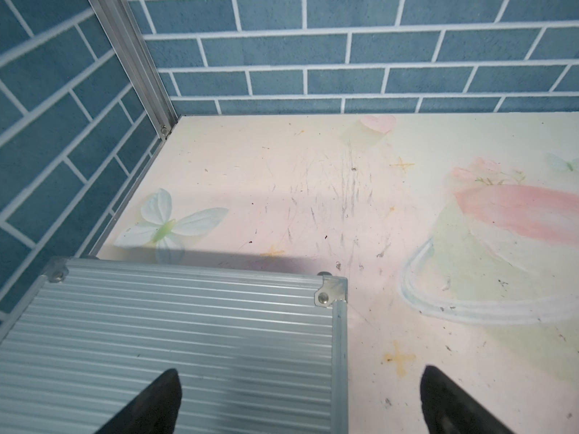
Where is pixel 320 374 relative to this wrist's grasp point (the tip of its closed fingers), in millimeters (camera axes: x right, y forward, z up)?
(10, 25, -21)

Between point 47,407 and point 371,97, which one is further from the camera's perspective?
point 371,97

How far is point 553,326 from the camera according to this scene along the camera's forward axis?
17.1 cm

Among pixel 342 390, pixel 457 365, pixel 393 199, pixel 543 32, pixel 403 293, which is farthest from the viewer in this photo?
pixel 543 32

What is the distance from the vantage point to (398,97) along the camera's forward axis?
37.3 cm

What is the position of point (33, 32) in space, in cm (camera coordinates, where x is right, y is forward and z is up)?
(-25.9, 26.8, 17.7)

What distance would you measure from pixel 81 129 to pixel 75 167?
4.7cm

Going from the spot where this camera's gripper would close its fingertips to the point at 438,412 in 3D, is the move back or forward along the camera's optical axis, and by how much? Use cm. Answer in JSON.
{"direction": "back", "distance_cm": 1.8}

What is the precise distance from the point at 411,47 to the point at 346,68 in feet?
0.29

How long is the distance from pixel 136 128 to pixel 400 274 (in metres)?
0.42

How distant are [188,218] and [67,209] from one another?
0.15 meters

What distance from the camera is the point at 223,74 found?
0.39 m

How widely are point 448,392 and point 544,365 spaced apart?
0.16 metres

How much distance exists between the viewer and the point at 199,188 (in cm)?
29.5

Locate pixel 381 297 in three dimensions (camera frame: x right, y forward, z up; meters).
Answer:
(0.077, 0.196, -0.063)

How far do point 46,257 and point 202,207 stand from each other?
6.52 inches

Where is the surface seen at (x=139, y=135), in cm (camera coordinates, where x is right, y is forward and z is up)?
(-23.5, 40.0, 11.9)

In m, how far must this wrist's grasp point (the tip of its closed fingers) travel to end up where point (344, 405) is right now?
0.04

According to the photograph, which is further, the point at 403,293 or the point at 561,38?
the point at 561,38

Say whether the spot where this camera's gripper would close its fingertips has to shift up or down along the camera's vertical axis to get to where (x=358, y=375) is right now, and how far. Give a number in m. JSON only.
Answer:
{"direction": "down", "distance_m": 0.052}

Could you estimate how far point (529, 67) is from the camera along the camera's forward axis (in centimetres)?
32.6

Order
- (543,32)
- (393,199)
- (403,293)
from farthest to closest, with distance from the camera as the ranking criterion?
(543,32)
(393,199)
(403,293)

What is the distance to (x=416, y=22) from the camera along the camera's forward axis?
0.31 metres

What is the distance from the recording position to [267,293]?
152 mm

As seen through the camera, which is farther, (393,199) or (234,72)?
(234,72)

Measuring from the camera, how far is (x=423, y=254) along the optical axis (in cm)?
21.5

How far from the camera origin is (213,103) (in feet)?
1.40
